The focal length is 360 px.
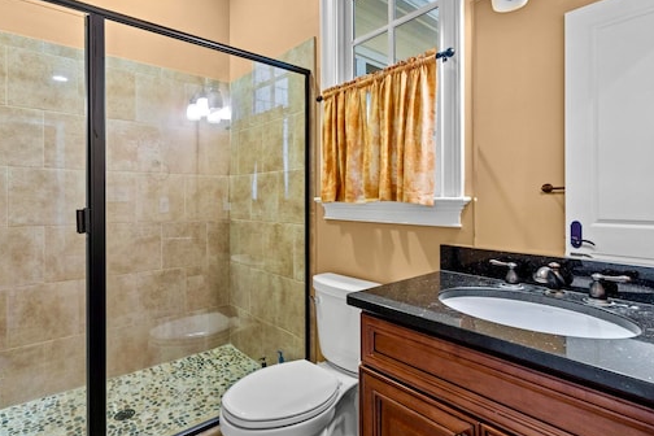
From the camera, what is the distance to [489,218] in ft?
4.38

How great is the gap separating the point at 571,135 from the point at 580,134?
2 cm

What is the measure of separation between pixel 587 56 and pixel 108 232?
2.02m

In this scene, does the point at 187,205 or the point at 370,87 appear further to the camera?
the point at 187,205

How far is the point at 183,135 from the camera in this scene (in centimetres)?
215

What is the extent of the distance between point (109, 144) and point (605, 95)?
2.03 m

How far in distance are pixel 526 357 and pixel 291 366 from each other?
998mm

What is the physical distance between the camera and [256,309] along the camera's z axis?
2288 millimetres

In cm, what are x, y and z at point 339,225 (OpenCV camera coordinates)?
(5, 3, 188)

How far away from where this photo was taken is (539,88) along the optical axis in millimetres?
1220

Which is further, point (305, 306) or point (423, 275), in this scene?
point (305, 306)

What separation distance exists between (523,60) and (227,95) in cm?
172

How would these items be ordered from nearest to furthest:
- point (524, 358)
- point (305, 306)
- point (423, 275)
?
point (524, 358)
point (423, 275)
point (305, 306)

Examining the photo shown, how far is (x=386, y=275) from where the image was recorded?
5.43 ft

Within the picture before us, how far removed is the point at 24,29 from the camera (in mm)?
1648

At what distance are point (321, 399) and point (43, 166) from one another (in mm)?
1717

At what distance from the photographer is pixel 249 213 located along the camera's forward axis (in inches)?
89.9

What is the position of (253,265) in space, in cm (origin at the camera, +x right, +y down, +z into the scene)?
(-48, 30, 229)

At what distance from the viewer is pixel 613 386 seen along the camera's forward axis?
63 cm

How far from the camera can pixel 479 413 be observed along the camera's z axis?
809 millimetres

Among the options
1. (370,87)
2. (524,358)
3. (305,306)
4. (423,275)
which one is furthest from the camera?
(305,306)

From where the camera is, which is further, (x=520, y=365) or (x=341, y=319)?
(x=341, y=319)

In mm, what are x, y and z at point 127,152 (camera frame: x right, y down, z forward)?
(-1096, -360, 1892)
